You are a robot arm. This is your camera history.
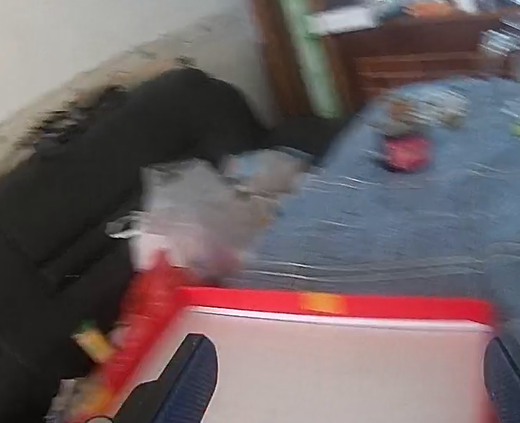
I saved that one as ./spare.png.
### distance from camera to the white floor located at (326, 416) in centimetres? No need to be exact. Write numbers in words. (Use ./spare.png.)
twenty-five centimetres

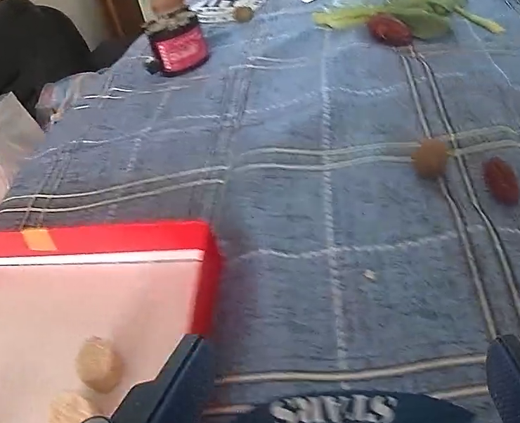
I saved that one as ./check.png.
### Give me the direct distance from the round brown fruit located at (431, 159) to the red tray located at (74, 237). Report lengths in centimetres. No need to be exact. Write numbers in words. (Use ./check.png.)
twenty-one centimetres

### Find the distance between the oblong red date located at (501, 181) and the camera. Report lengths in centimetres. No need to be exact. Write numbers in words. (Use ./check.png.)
twenty-one centimetres

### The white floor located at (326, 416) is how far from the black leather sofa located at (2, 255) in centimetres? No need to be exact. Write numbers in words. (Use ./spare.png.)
ninety-one centimetres

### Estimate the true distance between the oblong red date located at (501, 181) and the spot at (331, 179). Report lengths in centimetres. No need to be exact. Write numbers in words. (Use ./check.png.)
ten centimetres

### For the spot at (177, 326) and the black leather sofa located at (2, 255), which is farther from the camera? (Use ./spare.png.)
the black leather sofa located at (2, 255)

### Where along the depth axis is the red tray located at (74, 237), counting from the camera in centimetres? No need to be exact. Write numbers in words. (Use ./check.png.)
twenty-four centimetres

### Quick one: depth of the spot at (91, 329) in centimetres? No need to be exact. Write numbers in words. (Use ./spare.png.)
ninety-three centimetres

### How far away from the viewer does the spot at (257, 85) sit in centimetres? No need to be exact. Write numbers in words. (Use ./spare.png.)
one hundred seventy-four centimetres

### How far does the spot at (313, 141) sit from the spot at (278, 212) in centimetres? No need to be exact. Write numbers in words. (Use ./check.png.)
seven centimetres

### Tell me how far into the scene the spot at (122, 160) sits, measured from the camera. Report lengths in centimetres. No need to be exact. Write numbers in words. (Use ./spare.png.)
one hundred thirteen centimetres

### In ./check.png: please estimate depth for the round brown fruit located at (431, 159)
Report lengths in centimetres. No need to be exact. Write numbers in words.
twenty-three centimetres

